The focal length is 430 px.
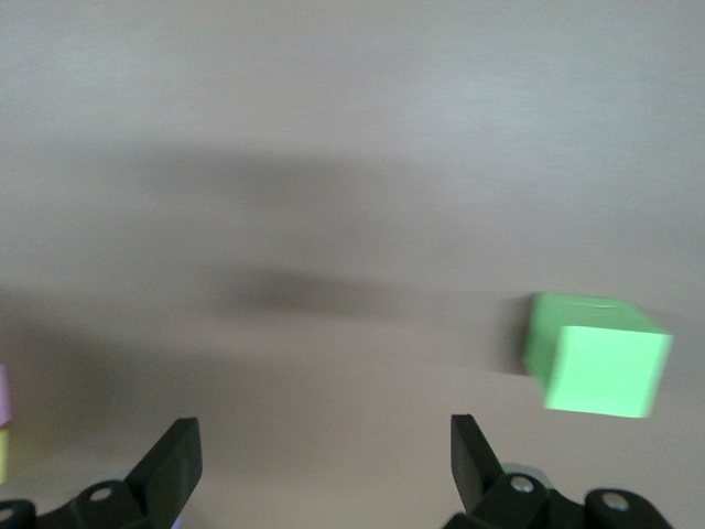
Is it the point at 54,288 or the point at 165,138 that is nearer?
the point at 165,138

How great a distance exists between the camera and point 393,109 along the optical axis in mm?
289

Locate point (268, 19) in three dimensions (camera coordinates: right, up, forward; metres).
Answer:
(-0.058, 0.164, 0.280)

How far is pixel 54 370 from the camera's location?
374mm

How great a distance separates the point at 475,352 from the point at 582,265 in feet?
0.332

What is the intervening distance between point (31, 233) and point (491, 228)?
0.360 m

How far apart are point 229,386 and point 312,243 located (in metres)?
0.147

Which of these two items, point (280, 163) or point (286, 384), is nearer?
point (280, 163)

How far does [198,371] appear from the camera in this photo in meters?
0.361

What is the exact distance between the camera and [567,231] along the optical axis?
0.300 metres

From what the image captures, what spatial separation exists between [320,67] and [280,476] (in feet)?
1.120

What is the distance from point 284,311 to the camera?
338 mm

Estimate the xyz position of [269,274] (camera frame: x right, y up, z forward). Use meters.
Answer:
(-0.066, -0.007, 0.331)

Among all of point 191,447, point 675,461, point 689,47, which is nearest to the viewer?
point 191,447

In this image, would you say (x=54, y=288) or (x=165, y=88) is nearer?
(x=165, y=88)

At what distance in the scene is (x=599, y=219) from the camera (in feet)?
0.971

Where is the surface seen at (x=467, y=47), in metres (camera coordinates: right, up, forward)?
(0.073, 0.141, 0.274)

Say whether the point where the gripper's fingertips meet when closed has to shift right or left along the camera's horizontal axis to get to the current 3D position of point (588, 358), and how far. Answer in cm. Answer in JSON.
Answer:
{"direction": "right", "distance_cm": 15.7}

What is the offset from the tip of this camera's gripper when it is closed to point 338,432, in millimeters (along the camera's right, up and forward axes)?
(-3, -83, 201)

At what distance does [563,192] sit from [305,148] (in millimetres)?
182

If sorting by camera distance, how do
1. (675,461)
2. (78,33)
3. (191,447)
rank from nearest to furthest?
(191,447) < (78,33) < (675,461)

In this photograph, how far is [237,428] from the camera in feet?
1.226

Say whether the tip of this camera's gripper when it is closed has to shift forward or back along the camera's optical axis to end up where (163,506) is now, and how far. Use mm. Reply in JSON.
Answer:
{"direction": "back", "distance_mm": 44}

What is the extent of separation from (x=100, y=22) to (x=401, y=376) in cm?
33.8

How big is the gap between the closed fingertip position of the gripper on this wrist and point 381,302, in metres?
0.171

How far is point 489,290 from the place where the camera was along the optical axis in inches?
12.51

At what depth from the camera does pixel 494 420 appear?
34.8 centimetres
